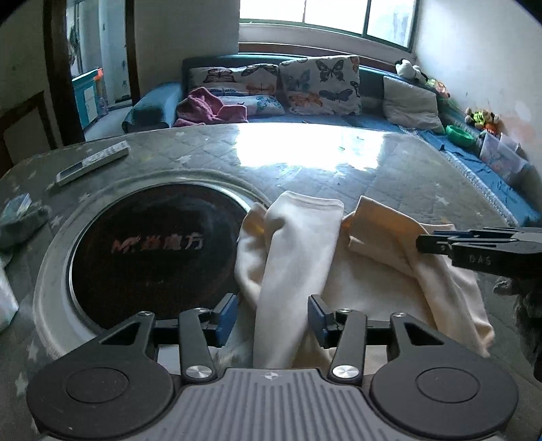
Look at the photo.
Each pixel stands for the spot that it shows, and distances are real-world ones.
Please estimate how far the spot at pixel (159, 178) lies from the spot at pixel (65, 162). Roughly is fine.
Straight line: 28 centimetres.
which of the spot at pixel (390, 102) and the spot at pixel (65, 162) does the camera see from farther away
That would be the spot at pixel (390, 102).
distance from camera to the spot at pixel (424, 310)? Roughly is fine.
Estimated at 21 centimetres.
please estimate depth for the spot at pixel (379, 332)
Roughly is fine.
Its depth is about 9 centimetres.
